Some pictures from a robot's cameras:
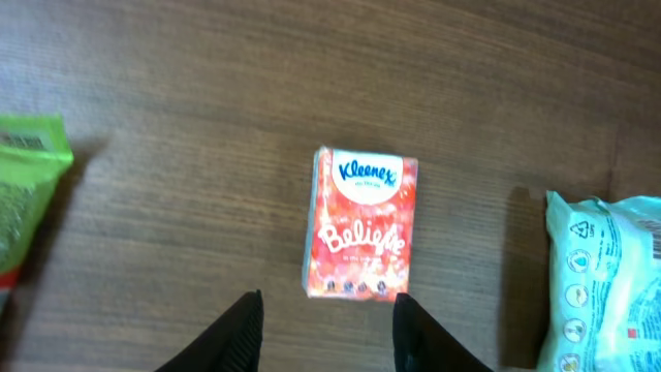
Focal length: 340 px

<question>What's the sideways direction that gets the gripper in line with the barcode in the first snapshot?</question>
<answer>right</answer>
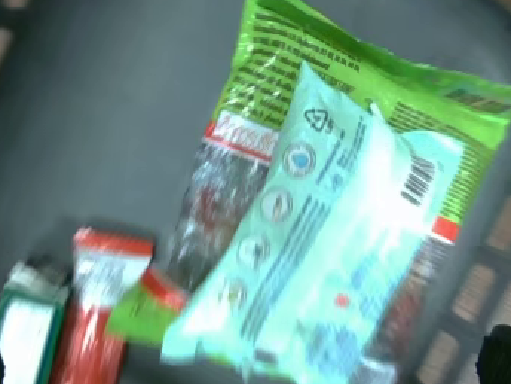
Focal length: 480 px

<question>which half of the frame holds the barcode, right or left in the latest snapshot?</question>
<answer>right</answer>
